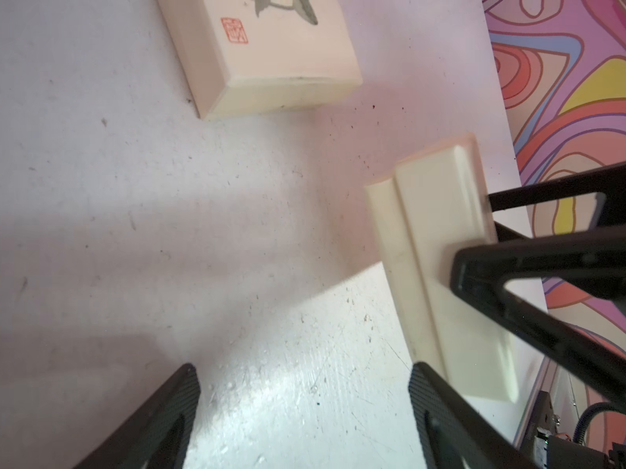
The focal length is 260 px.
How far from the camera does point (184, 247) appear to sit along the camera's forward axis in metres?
0.109

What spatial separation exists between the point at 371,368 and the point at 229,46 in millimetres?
182

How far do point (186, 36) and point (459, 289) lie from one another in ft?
0.461

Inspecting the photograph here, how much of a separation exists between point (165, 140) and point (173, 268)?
51 mm

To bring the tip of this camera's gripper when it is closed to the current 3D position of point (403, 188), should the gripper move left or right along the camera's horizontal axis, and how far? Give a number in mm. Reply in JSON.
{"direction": "right", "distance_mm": 39}

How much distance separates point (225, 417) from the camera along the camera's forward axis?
112 millimetres

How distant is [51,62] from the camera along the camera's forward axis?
0.087 m

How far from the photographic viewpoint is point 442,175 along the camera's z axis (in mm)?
97

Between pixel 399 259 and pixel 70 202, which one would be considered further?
pixel 399 259

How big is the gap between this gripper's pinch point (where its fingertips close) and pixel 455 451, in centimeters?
4.8

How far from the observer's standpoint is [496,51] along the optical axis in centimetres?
56.0

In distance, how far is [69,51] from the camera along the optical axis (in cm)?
9.1

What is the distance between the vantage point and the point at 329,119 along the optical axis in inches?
7.05

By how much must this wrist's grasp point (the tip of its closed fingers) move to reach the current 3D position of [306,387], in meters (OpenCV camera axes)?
(0.000, 0.027, 0.045)

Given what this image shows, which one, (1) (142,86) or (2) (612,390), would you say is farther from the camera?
(1) (142,86)

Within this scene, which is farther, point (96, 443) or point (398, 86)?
point (398, 86)

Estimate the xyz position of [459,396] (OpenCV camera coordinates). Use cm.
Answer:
(4.2, 4.4, 7.8)

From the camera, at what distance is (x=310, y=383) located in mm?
143

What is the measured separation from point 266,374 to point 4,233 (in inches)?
4.26

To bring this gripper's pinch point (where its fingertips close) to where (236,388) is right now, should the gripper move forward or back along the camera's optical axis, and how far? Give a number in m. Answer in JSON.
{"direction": "forward", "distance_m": 0.021}

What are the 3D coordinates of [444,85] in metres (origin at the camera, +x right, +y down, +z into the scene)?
(0.162, -0.172, 0.329)

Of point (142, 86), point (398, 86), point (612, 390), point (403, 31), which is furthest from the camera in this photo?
point (403, 31)

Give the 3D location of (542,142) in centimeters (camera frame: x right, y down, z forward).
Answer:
(45.1, -16.9, 53.1)

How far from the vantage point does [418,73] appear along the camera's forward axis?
0.283 m

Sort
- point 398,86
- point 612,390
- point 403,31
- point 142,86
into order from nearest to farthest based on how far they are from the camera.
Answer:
point 612,390, point 142,86, point 398,86, point 403,31

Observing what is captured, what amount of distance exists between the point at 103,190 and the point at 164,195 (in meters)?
0.020

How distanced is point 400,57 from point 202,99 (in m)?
0.232
